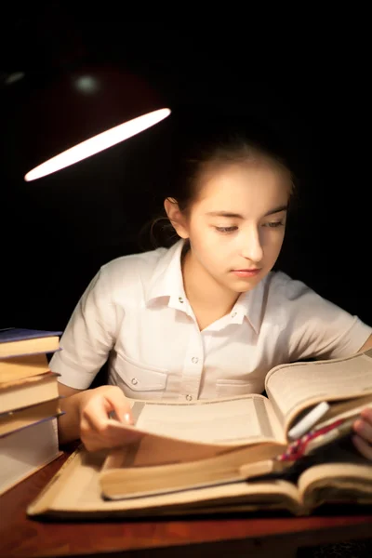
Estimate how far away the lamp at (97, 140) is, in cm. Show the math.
Edge pixels: (24, 179), (169, 108)
True span across the view ≈ 23.2 cm
Apparent span = √((169 − 24)² + (179 − 108)²) = 161 px
Focal length ≈ 490 px
Distance = focal length × true span / apparent span = 490 × 23.2 / 161 = 70.6 cm
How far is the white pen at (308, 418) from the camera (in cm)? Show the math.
Edge pixels: (288, 439), (328, 403)
True span across the view ≈ 7.1 cm
Apparent span = √((328 − 288)² + (439 − 403)²) = 54 px
Distance = focal length × true span / apparent span = 490 × 7.1 / 54 = 64.4 cm
